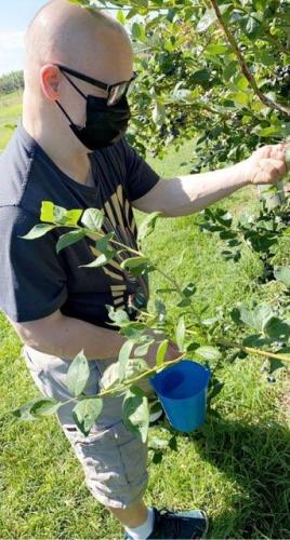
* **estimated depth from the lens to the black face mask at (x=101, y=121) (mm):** 1666
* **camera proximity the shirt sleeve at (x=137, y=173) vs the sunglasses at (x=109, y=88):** sunglasses
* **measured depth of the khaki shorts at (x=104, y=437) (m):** 1.753
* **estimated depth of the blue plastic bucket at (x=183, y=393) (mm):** 1683
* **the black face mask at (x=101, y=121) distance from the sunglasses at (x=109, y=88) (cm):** 7.3
